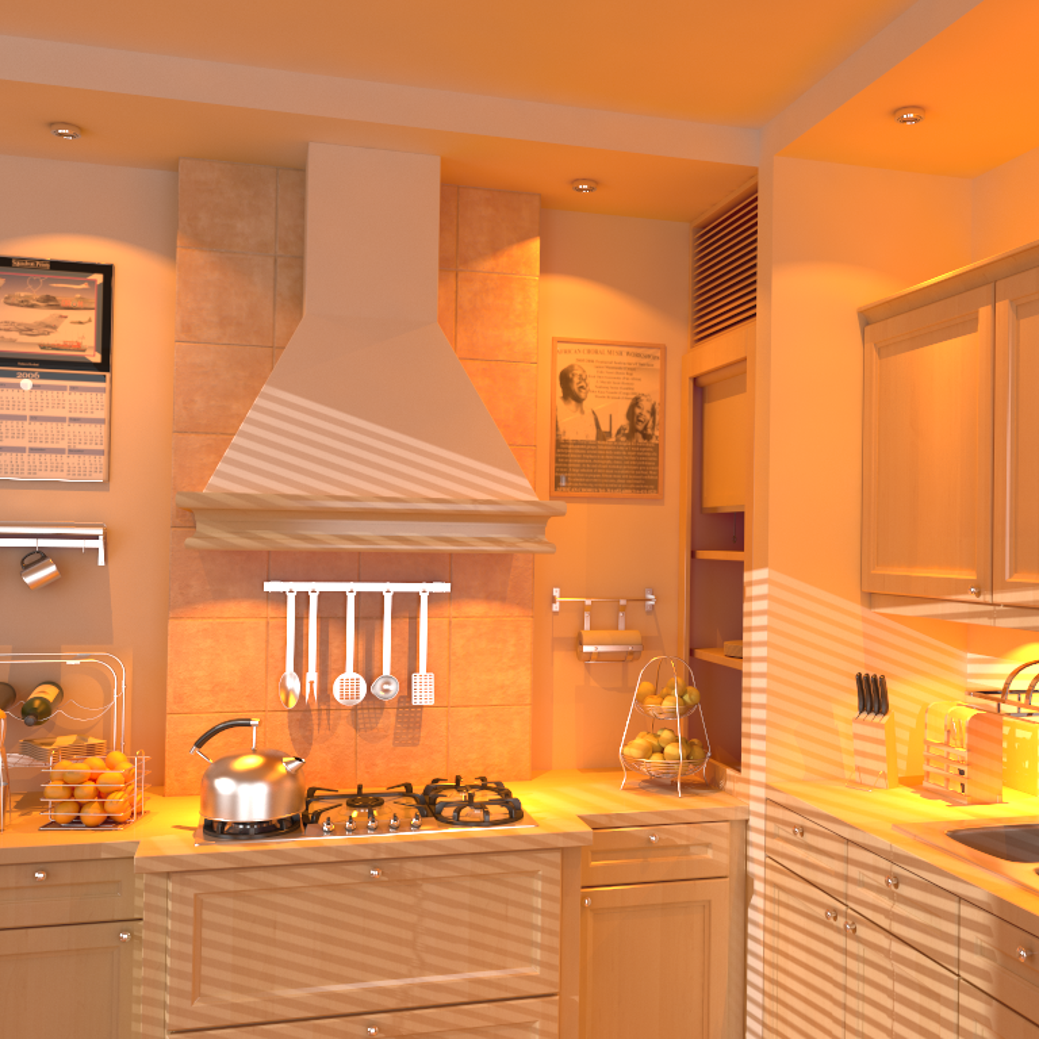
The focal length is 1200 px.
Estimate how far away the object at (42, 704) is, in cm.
310.7
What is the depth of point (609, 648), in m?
3.607
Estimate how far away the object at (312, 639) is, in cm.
328.2
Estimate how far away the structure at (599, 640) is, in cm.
366.7
